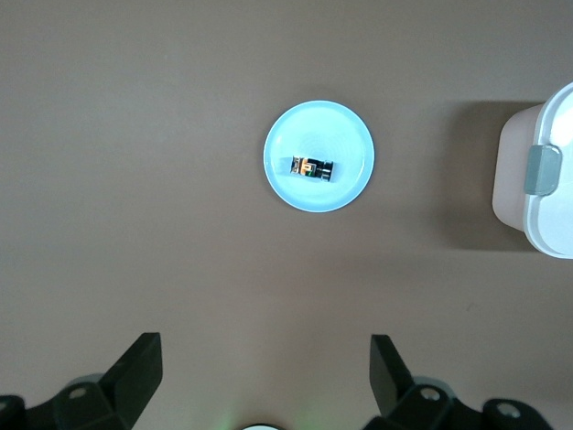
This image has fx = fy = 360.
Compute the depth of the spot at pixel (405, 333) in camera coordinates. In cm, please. The depth of the spot at pixel (405, 333) is 66.5 cm.
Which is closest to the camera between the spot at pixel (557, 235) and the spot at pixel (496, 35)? Comparing the spot at pixel (557, 235) and the spot at pixel (496, 35), the smaller distance from the camera belongs to the spot at pixel (557, 235).
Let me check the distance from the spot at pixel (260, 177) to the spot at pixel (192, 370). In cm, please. The straight-line distance between the spot at pixel (260, 177) and the spot at pixel (192, 370) is 40.2 cm.
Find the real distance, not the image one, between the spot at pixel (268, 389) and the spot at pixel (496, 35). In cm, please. The distance from the spot at pixel (268, 389) to the spot at pixel (496, 35) is 75.1 cm.
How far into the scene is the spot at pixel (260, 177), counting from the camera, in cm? The z-distance from the camera to the spot at pixel (260, 177) is 62.6 cm.
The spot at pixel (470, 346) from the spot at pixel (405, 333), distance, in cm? The spot at pixel (470, 346) and the spot at pixel (405, 333) sit about 12.8 cm from each other.
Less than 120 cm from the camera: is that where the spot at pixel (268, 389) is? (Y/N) Y.
